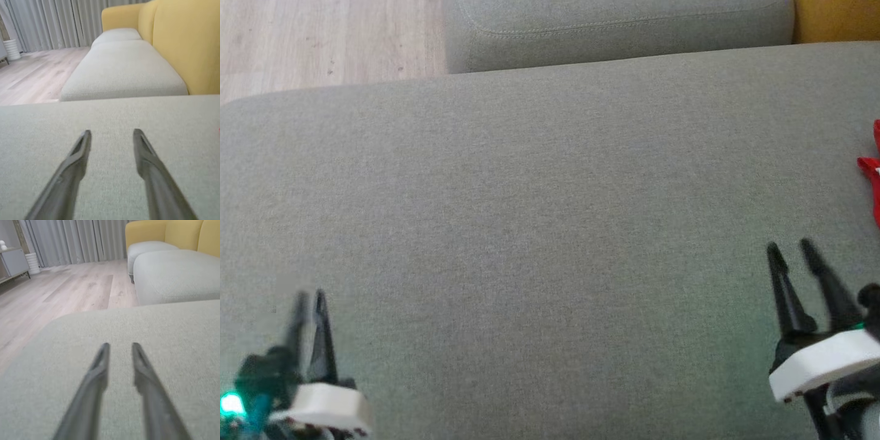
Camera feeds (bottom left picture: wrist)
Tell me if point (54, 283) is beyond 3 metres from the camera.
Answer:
no
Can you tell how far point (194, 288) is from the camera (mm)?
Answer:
About 560 millimetres from the camera.
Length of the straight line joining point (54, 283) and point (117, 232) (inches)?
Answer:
They're about 75.1 inches apart.
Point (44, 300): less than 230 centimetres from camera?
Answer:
yes
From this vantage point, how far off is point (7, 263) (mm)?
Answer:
2155 millimetres or so.
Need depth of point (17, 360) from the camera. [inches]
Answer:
Somewhere near 11.8 inches.
